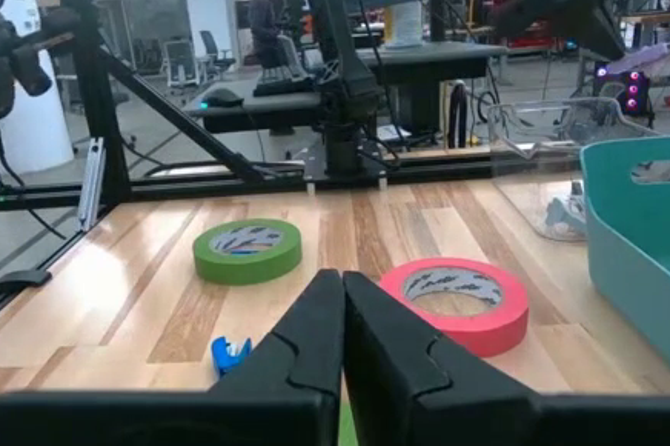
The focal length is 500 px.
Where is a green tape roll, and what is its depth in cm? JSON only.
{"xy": [248, 251], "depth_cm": 52.4}
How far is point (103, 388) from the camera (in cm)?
37.3
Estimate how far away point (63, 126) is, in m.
3.986
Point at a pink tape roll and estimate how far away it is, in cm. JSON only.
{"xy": [489, 332], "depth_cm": 36.0}
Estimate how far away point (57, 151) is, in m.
3.899
